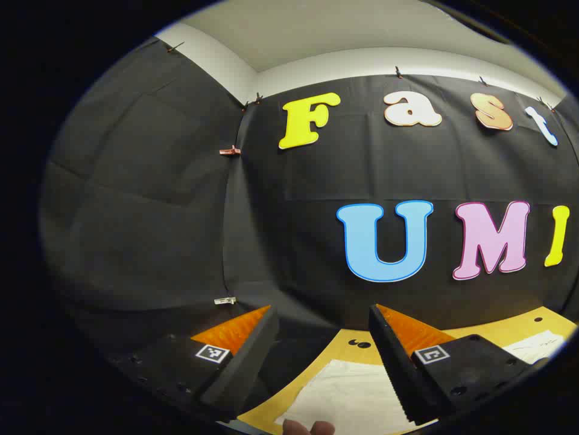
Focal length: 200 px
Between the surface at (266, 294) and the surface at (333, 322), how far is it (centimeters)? 33.6cm
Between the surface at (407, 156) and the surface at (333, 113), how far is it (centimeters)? 33.6cm
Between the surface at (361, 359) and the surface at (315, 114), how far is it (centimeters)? 106.9cm
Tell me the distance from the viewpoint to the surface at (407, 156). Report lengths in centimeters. 50.8cm
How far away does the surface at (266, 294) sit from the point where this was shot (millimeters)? 782mm
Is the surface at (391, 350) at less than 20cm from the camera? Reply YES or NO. YES
